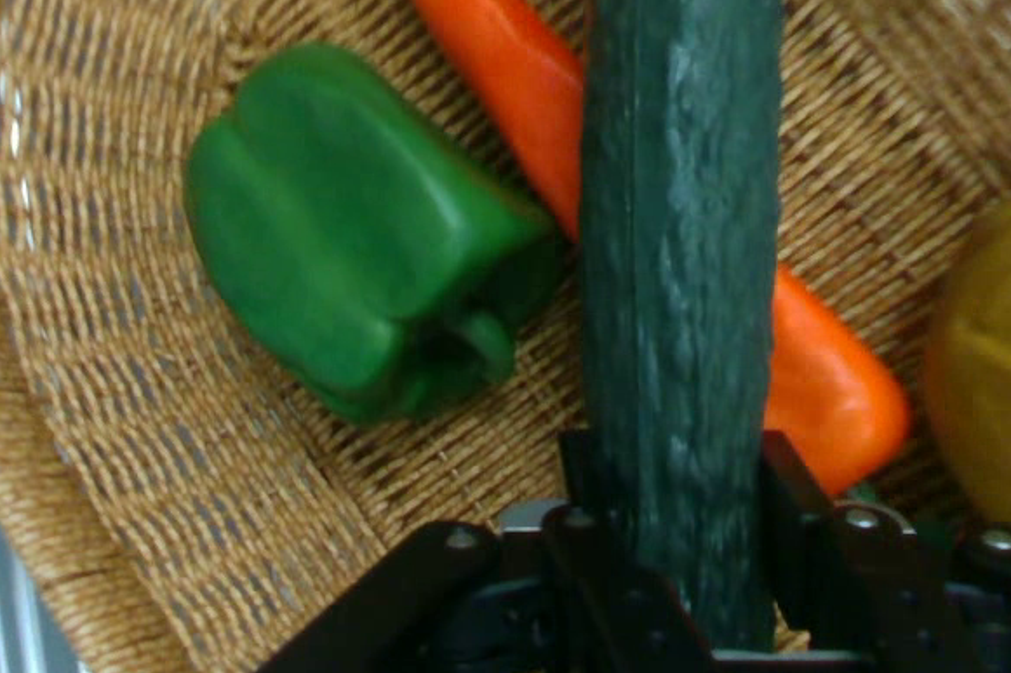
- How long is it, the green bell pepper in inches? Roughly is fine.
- 4 inches
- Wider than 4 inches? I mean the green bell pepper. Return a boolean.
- False
